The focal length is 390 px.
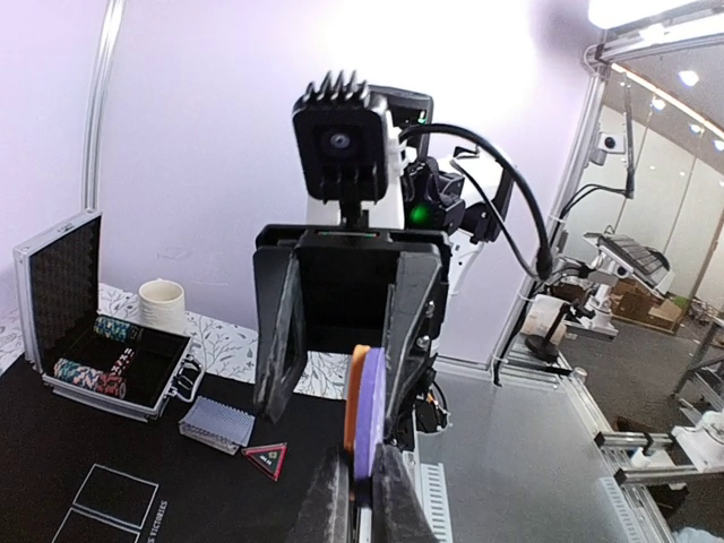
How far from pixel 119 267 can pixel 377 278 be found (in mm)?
892

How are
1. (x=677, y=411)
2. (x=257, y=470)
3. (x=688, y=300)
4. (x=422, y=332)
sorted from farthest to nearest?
(x=688, y=300), (x=677, y=411), (x=257, y=470), (x=422, y=332)

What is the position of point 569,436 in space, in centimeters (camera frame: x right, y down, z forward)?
(43.7, 35.1, 66.8)

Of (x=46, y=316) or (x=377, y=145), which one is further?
(x=46, y=316)

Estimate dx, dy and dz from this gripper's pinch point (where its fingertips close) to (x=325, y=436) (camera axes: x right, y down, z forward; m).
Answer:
(-0.053, 0.213, 0.470)

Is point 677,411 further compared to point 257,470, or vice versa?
point 677,411

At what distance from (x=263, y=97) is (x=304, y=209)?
241mm

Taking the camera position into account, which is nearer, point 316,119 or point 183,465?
point 316,119

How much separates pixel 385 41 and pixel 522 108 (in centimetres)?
29.1

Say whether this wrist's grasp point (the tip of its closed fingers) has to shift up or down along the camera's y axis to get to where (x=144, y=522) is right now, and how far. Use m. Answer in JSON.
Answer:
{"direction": "down", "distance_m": 0.249}

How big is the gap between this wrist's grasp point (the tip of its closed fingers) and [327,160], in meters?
0.115

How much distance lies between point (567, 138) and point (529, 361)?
57.5 cm

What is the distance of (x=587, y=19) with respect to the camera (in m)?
0.576

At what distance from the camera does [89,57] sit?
61.6 cm

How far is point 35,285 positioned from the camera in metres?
0.401

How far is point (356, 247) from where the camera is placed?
18.1cm

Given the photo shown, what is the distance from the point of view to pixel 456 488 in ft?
1.675

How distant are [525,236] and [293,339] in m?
0.680

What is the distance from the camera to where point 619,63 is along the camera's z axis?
524 millimetres

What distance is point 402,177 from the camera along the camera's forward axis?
0.259m

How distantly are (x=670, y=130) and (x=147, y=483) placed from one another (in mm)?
4827

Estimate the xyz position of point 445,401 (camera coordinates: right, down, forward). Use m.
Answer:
(0.164, 0.256, 0.695)

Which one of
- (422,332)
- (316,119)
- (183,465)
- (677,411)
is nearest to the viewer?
(316,119)

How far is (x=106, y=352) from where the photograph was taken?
56.6cm

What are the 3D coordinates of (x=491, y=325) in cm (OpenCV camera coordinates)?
(29.8, 13.1, 82.9)

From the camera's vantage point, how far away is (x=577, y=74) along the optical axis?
62.3 cm

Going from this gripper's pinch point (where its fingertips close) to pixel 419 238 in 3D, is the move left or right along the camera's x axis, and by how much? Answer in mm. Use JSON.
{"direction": "right", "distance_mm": 31}
